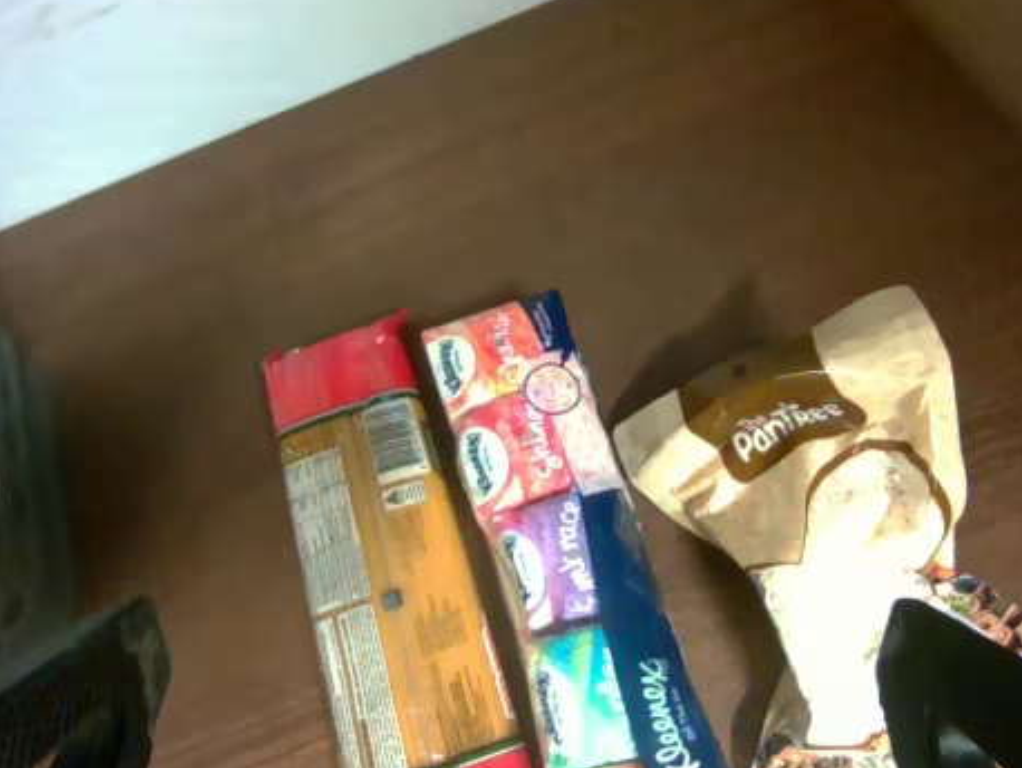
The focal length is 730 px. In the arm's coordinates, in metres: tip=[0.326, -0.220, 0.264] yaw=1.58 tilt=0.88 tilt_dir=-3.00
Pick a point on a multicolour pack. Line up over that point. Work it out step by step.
Multicolour pack: at (612, 693)
Where the gripper would land: (607, 683)
Offset right in the picture ≈ 0.002 m
Offset up in the picture ≈ -0.003 m
Picture right, in the arm's axes = (cos(yaw), sin(yaw)) = (cos(1.58), sin(1.58)) = (-0.009, 1.000)
Picture up, in the arm's axes = (-sin(yaw), cos(yaw)) = (-1.000, -0.009)
Move = offset right × picture right + offset up × picture up = 0.002 × (-0.009, 1.000) + (-0.003) × (-1.000, -0.009) = (0.003, 0.002) m
New position = tip + move = (0.326, -0.220) + (0.003, 0.002) = (0.329, -0.218) m
Length of the move = √(0.003² + 0.002²) = 0.004 m
Already lined up (within 0.02 m)? 0.004 < 0.02, so yes
